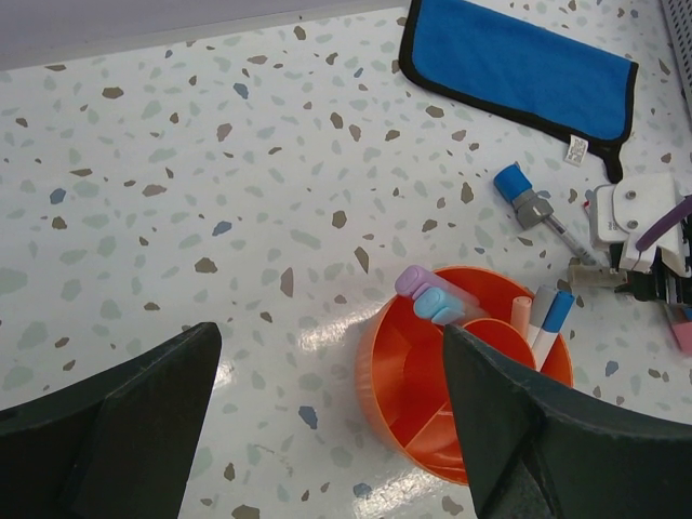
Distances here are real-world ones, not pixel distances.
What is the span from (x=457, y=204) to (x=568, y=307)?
6.87 inches

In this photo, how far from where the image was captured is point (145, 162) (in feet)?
1.284

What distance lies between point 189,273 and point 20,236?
0.143m

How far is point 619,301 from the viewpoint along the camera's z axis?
43.4 cm

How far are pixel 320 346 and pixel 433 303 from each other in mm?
139

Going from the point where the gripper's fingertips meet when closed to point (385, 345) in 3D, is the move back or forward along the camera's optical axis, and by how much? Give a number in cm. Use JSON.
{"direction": "forward", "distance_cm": 20.3}

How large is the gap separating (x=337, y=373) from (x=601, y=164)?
387mm

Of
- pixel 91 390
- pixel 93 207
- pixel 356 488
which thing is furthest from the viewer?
pixel 93 207

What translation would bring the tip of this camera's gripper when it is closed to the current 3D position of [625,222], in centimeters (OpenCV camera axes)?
(18.1, -5.0, 11.6)

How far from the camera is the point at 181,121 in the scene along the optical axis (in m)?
0.410

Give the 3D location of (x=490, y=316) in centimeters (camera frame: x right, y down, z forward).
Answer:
(11.2, 4.3, 34.3)

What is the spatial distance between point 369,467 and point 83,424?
0.314m

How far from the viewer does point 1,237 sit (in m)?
0.350

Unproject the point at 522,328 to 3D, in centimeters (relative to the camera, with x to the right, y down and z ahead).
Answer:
(11.6, 4.4, 28.6)

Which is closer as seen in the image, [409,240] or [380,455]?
[380,455]

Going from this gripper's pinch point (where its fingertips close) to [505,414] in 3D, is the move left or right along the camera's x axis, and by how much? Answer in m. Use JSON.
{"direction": "right", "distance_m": 0.041}

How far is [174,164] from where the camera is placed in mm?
396

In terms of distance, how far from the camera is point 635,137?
50.6 cm

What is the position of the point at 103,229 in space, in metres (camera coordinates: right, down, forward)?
(-0.219, -0.029, 0.366)

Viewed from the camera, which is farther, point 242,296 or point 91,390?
point 242,296

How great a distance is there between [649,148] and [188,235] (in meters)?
0.534

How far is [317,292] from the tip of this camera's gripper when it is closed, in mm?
235

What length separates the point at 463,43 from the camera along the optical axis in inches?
19.46

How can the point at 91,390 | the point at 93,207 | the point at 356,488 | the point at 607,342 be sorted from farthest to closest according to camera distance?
the point at 607,342
the point at 93,207
the point at 356,488
the point at 91,390

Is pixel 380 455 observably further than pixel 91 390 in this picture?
Yes

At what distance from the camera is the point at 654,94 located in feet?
1.752

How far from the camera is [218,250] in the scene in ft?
1.241
